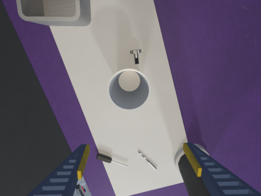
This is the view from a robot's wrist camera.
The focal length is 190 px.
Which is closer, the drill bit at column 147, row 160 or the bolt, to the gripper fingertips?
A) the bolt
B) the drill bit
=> A) the bolt
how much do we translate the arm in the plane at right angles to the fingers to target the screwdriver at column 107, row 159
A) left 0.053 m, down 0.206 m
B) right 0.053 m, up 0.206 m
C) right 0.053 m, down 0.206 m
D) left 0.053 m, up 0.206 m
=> A) left 0.053 m, down 0.206 m
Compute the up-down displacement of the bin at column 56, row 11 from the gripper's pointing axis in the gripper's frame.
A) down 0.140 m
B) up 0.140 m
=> B) up 0.140 m
